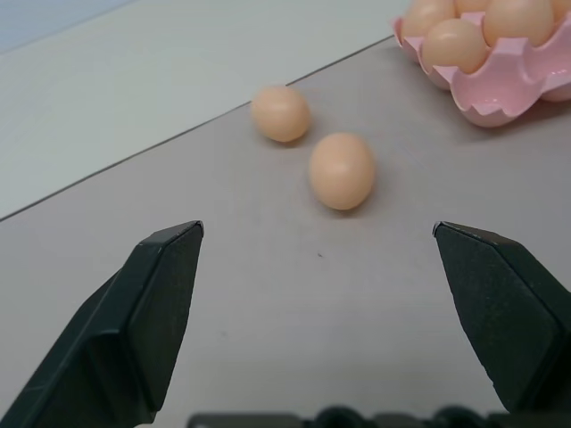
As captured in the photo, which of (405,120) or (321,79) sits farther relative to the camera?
(321,79)

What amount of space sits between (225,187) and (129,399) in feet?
0.62

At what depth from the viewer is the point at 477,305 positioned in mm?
82

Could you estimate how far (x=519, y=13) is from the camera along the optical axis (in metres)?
0.22

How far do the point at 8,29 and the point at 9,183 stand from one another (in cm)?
32.8

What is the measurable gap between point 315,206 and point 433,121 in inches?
4.17

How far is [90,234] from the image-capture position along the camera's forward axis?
0.24m

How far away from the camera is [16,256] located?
24.5cm

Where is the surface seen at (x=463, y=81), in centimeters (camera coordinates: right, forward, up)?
(11.6, 22.7, 8.7)

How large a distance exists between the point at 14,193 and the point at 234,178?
0.20 metres

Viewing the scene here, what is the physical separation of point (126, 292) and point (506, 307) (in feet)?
0.25

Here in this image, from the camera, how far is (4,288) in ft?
0.75

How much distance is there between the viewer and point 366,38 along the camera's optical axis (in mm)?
323

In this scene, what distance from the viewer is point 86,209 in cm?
25.9

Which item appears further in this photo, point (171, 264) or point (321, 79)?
point (321, 79)

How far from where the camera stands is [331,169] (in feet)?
0.64

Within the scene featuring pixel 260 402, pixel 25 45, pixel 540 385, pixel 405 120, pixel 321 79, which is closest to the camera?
pixel 540 385

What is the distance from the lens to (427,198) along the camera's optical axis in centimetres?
20.5

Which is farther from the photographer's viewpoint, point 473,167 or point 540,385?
point 473,167

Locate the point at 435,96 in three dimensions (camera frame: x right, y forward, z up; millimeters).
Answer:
(111, 259, 88)

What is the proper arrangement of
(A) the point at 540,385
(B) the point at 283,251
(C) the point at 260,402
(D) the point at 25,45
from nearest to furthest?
(A) the point at 540,385, (C) the point at 260,402, (B) the point at 283,251, (D) the point at 25,45

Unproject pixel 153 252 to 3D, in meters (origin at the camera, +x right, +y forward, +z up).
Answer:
(-0.028, 0.073, -0.008)

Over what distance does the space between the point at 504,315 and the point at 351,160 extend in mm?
133
